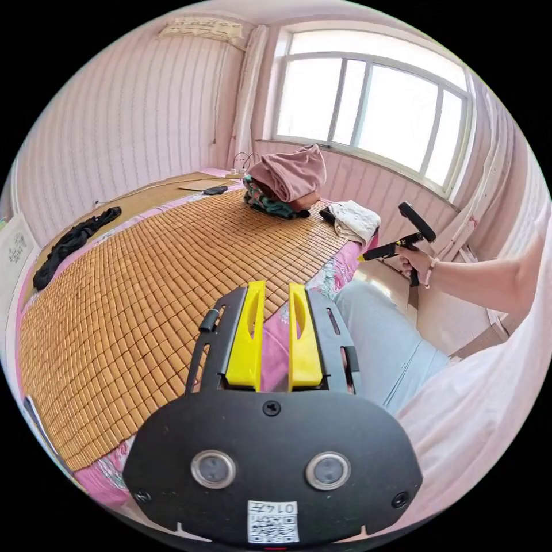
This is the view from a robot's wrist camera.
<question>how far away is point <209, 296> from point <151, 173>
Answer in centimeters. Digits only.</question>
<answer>189</answer>
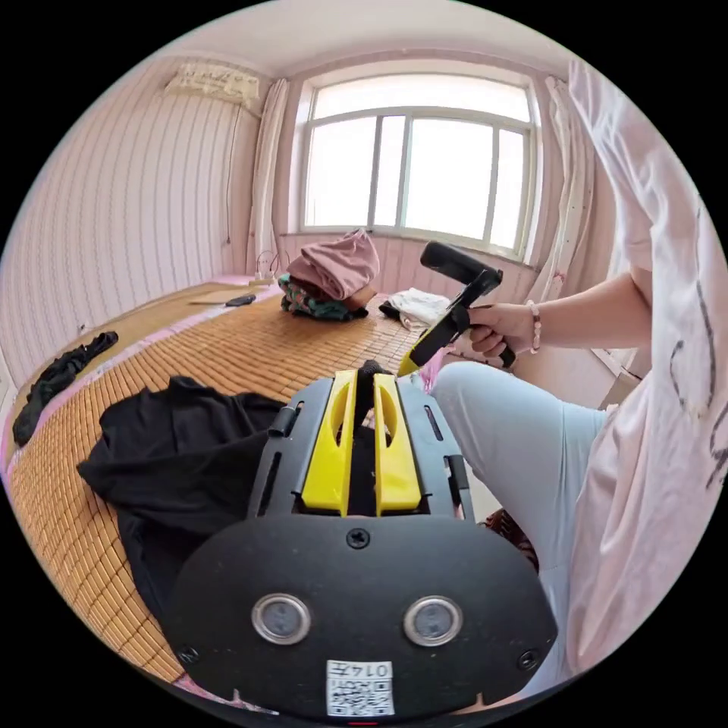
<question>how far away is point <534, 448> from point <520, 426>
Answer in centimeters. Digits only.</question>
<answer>4</answer>
